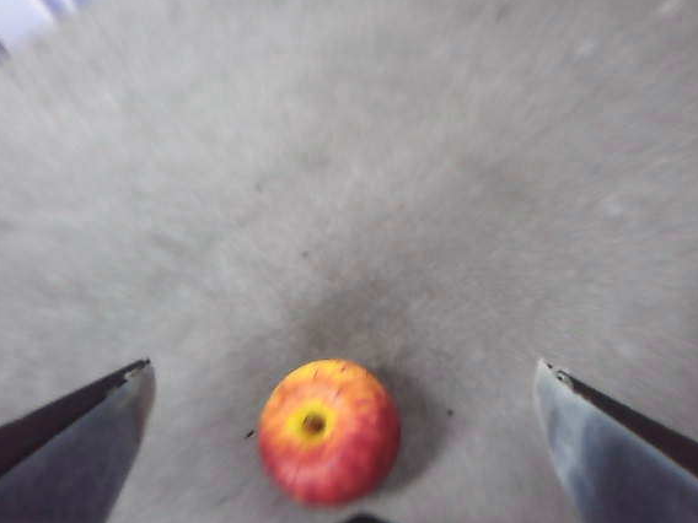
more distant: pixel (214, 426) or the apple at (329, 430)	pixel (214, 426)
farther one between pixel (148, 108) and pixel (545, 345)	pixel (148, 108)
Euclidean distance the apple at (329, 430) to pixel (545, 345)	138 mm
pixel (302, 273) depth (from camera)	379 mm
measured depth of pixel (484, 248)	355 mm
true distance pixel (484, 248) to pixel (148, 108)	318 mm
